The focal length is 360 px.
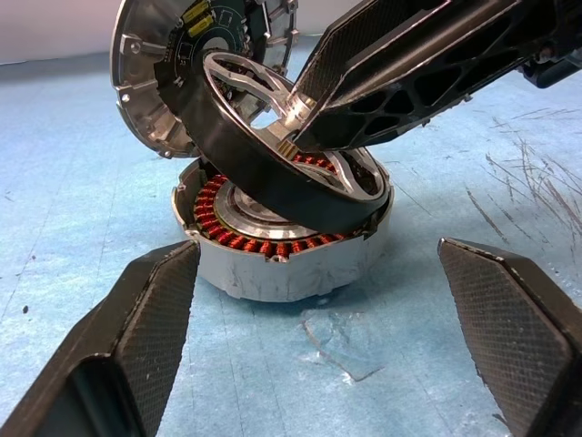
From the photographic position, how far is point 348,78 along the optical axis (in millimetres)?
100

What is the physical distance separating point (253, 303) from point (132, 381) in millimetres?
98

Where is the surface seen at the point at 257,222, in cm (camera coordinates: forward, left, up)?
(15.3, 1.3, 0.1)

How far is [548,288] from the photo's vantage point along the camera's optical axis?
6.8cm

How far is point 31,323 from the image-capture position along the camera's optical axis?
0.157m

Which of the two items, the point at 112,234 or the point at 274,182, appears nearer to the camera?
the point at 274,182

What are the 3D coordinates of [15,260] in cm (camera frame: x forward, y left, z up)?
(18.9, 14.6, -1.9)

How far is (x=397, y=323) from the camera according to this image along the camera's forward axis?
14.8 centimetres

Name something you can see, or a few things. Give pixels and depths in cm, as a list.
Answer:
- squat silver-grey motor housing (285, 259): 13.8 cm

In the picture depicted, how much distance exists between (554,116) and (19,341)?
1.273 ft

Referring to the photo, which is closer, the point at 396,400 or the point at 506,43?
the point at 506,43

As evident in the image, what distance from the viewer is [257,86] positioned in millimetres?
132

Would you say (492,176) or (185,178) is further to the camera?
(492,176)

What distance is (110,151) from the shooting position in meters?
0.282

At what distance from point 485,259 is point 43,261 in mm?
204

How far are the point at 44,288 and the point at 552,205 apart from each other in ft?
0.905

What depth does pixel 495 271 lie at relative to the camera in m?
0.077

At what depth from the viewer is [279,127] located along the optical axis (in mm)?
120
